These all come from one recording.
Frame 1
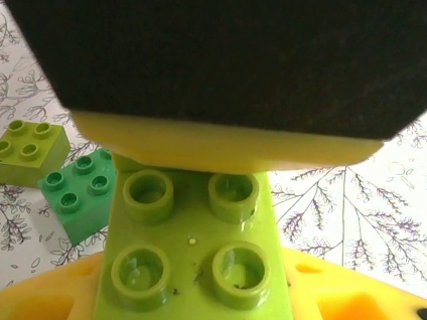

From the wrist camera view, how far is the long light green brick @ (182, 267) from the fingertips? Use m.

~0.030 m.

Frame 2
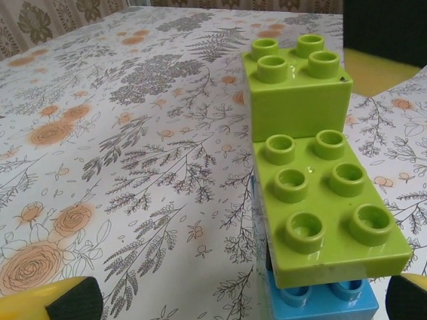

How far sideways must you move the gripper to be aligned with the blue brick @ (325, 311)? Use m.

0.023 m to the right.

